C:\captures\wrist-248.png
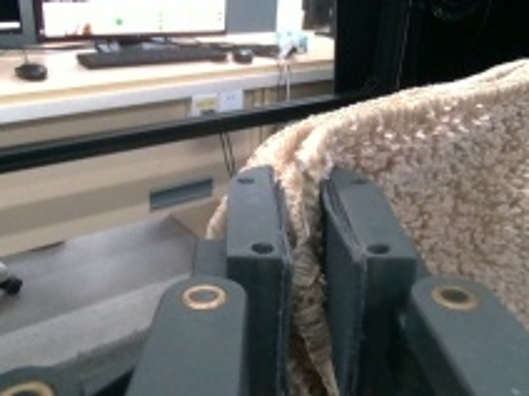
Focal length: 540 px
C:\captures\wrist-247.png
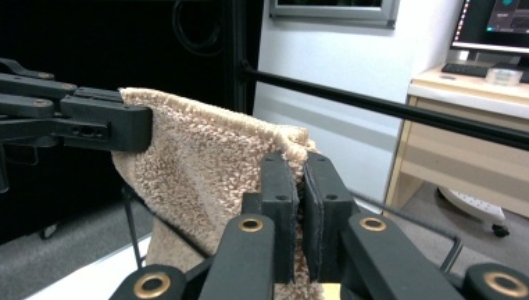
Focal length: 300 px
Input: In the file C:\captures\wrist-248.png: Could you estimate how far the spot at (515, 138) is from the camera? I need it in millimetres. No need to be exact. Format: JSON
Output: {"result_mm": 144}
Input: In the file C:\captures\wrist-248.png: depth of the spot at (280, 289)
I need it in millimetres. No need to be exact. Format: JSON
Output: {"result_mm": 80}
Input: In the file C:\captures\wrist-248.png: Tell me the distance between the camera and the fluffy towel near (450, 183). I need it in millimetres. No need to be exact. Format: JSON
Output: {"result_mm": 138}
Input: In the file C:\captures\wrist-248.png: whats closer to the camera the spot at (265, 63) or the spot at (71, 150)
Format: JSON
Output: {"result": "spot at (71, 150)"}
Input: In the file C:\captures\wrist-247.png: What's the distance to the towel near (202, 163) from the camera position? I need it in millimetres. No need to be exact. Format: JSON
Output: {"result_mm": 155}
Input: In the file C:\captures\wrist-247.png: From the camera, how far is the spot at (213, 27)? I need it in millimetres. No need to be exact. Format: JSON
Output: {"result_mm": 1391}
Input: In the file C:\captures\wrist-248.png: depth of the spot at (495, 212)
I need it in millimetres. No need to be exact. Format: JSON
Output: {"result_mm": 150}
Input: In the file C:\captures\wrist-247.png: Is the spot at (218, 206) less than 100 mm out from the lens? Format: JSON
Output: {"result": false}
